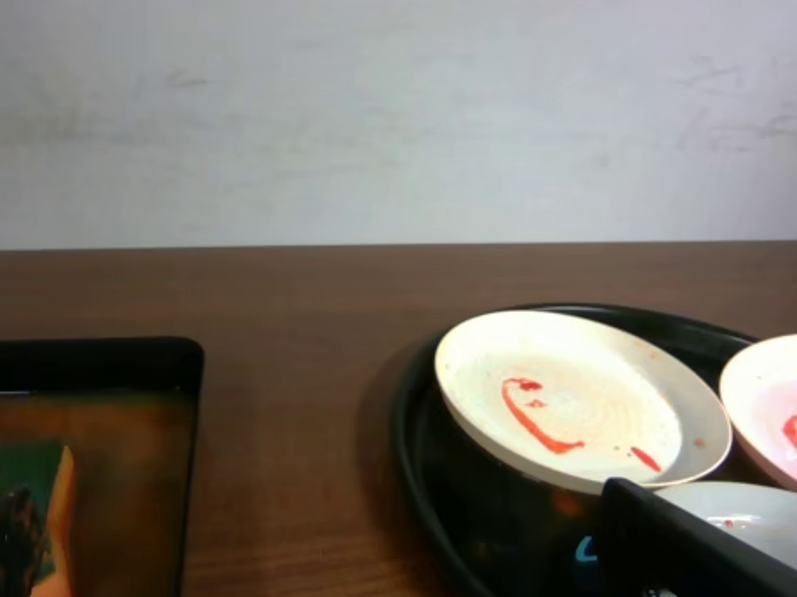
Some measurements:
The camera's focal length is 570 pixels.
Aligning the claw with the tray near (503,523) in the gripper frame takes 99 millimetres right and 163 millimetres down.
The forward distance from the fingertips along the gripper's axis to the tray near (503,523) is 154 millimetres.
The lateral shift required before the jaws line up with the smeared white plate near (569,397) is 175 millimetres right.
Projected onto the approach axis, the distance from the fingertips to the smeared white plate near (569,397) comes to 261 millimetres.
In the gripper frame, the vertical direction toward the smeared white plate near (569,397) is down.
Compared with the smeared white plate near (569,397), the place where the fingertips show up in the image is lower.
